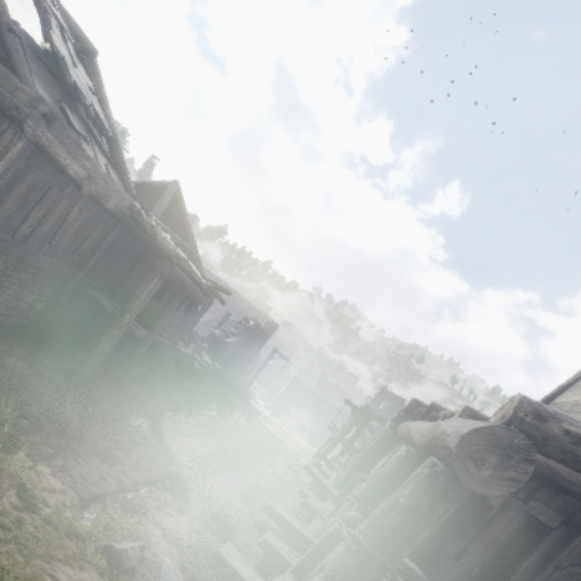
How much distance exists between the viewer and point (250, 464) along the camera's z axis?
18.6m

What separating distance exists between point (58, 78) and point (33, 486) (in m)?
10.1

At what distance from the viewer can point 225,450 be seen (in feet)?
57.9

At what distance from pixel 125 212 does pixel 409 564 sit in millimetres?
12383

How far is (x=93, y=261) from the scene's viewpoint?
14737 millimetres

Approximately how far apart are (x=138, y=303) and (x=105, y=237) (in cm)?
239

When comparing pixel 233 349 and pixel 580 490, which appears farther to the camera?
pixel 233 349

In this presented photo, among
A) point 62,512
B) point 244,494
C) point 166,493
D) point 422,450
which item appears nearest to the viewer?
point 422,450

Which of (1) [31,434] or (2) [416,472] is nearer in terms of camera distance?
(2) [416,472]

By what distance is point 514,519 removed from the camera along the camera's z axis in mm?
7704

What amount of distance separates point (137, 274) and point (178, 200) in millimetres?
8040

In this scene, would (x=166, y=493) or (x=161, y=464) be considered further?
(x=161, y=464)

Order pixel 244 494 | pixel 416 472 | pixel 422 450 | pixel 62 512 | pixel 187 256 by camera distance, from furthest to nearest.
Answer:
pixel 187 256
pixel 244 494
pixel 62 512
pixel 422 450
pixel 416 472

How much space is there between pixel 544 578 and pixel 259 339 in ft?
113

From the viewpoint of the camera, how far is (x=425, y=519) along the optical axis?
374 cm

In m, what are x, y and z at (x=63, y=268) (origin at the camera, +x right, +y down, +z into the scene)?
(-6.70, -0.59, 13.79)

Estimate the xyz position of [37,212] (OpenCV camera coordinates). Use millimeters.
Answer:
(-6288, -1874, 11700)

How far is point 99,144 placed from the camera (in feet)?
45.4

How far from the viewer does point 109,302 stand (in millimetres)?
14984

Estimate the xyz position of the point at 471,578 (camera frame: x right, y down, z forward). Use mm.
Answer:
(2848, 4573, 7118)

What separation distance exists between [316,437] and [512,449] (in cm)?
5272

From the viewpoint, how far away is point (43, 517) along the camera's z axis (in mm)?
6816

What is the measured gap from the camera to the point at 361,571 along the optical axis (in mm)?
3627
